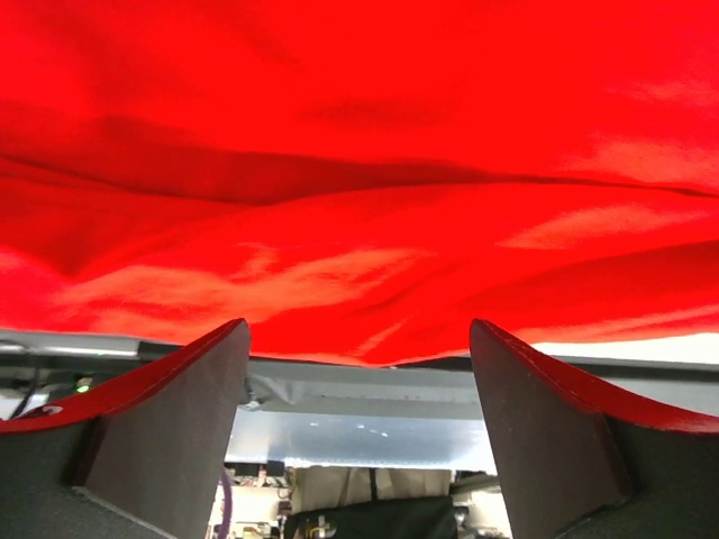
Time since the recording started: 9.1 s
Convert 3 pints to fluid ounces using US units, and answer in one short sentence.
3 US pints is 48 US fluid ounces.
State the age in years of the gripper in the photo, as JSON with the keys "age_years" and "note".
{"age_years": null, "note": "The gripper's age can't be told from the photo."}
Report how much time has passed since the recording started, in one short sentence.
9.1 s have passed since the recording started.
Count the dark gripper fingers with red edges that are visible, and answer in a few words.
Two gripper fingers
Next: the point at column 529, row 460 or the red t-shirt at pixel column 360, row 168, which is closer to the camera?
The point at column 529, row 460.
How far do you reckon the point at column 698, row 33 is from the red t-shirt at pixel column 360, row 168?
0.08 m.
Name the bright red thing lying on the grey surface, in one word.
Cloth
